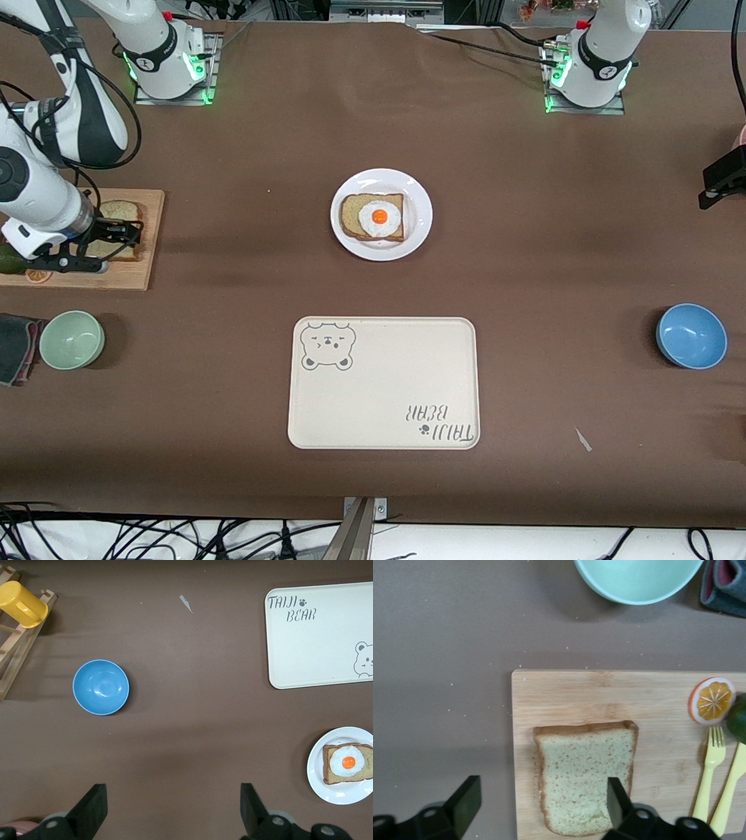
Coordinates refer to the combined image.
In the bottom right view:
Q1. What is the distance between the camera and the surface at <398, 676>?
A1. 23 cm.

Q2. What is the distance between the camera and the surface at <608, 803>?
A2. 14 cm.

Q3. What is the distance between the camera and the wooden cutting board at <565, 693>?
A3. 24 cm.

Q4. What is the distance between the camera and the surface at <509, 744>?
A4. 27 cm.

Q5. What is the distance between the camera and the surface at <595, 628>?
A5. 24 cm.

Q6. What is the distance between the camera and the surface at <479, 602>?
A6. 22 cm.

